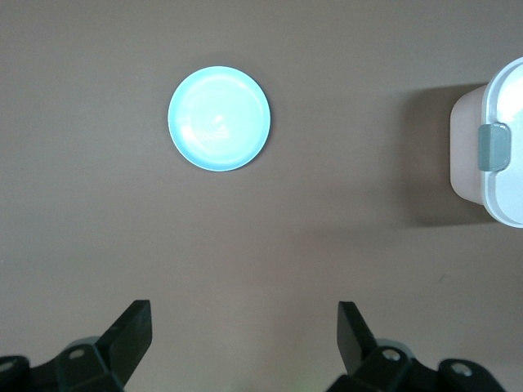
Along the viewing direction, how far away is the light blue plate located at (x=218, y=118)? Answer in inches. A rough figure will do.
The camera is 23 in from the light blue plate located at (x=218, y=118).

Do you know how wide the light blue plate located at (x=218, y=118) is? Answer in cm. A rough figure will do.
The light blue plate located at (x=218, y=118): about 18 cm.

